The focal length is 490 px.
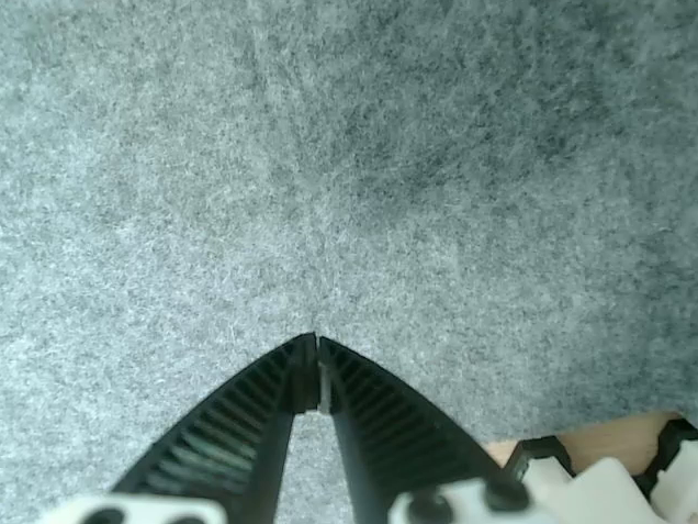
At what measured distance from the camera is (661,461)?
0.194 meters

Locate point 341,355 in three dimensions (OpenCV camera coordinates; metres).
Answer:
(-0.002, 0.023, 0.125)

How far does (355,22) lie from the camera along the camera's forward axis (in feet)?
0.484

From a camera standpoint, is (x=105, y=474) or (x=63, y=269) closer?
(x=63, y=269)

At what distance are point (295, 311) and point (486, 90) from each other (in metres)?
0.097

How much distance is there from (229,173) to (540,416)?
5.55 inches

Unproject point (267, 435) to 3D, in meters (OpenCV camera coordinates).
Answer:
(-0.015, 0.033, 0.094)

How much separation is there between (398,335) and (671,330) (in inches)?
3.69

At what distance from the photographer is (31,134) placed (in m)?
0.164

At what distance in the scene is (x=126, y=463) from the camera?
20.7 cm

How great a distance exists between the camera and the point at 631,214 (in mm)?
161

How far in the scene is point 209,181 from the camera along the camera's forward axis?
165 mm

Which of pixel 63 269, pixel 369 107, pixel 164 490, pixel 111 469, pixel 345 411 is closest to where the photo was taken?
pixel 164 490

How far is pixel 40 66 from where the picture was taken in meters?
0.157

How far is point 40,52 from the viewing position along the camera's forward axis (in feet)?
0.510

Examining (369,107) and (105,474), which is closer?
(369,107)

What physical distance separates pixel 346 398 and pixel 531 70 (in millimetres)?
111

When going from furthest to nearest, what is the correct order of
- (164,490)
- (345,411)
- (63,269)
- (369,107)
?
1. (63,269)
2. (369,107)
3. (345,411)
4. (164,490)

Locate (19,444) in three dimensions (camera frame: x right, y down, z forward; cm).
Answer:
(-13.9, 7.7, 20.7)

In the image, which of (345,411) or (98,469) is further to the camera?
(98,469)

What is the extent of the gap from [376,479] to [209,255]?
112 mm

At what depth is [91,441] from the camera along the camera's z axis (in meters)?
0.204
